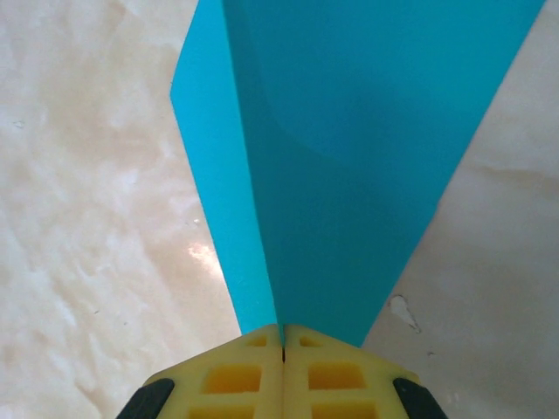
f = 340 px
(1) Camera-to-paper plane at column 348, row 158 range in m? A rough figure will do.
Solution: roughly 0.10 metres
(2) Which of the spot at pixel column 210, row 264 or the spot at pixel column 87, row 326 is the shorter distance from the camera?
Solution: the spot at pixel column 210, row 264
(3) What is the distance between the camera and the spot at pixel column 132, row 40 in m? A rough figure will do.
Solution: roughly 0.13 metres
(4) At what distance from the camera does the spot at pixel column 86, row 359 appear in m? A rough figure will do.
Solution: roughly 0.15 metres
(5) Pick the farther one: the spot at pixel column 190, row 226 or the spot at pixel column 501, row 98.
Solution: the spot at pixel column 190, row 226
(6) What's the distance to the spot at pixel column 463, row 78 from the camera position in m? A rough figure will do.
Solution: roughly 0.09 metres
